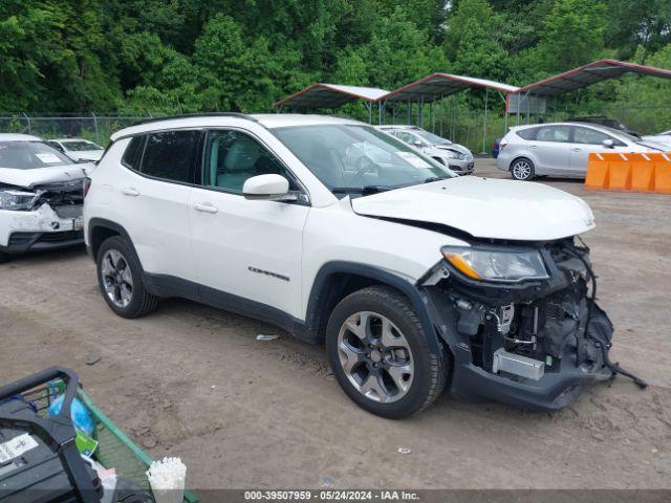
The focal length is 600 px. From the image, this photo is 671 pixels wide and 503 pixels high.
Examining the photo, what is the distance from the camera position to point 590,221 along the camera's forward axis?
3689 mm

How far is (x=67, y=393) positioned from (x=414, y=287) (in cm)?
187

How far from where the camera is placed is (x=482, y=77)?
3934 centimetres

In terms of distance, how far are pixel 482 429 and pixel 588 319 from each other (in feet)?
3.04

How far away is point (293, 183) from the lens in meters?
4.01

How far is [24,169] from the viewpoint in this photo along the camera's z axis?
8.02 metres

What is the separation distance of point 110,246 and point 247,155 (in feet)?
6.18

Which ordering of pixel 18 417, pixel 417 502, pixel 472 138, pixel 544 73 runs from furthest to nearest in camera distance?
1. pixel 544 73
2. pixel 472 138
3. pixel 417 502
4. pixel 18 417

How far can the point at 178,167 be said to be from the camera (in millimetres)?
4801

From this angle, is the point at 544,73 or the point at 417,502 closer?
the point at 417,502

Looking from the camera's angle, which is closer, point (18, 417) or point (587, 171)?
point (18, 417)

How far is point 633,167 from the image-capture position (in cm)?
1338

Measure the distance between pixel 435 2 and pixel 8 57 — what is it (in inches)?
1604

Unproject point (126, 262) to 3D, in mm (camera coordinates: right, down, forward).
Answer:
(-1852, 97, 5273)

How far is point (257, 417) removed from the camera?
12.1ft

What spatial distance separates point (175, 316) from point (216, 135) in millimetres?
1841

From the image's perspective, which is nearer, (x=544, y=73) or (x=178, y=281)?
(x=178, y=281)

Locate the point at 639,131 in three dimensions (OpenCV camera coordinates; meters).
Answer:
(14.18, -5.61, 27.83)

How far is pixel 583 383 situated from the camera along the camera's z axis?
10.9 feet

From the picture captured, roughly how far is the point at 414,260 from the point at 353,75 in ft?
110

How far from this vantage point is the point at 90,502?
1838mm

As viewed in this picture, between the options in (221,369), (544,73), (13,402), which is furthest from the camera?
(544,73)

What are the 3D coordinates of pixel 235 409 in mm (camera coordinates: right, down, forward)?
(-638, 1005, 3793)
